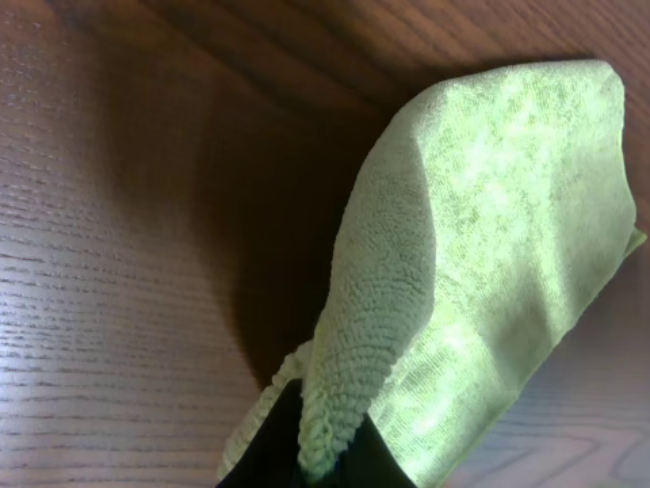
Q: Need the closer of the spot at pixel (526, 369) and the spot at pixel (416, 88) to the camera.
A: the spot at pixel (416, 88)
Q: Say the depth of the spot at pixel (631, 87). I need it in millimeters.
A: approx. 297 mm
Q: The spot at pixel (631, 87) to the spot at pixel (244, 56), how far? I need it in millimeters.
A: approx. 271 mm
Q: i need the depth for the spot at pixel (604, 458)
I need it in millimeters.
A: approx. 432 mm
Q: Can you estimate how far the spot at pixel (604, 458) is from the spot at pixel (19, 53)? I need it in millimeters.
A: approx. 546 mm
